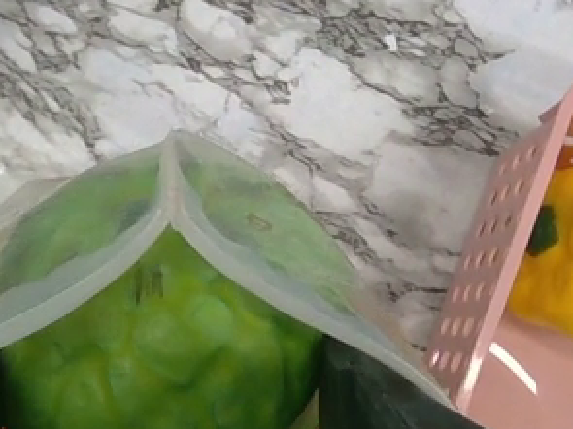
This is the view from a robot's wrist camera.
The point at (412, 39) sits 37 centimeters from the camera.
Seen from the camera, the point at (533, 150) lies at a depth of 31 centimeters.
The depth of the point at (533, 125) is 37 centimeters.
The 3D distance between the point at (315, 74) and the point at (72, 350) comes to 26 centimeters.
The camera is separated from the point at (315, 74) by 36 centimeters.
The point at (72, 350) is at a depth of 12 centimeters.
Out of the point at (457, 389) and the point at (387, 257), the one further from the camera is the point at (387, 257).
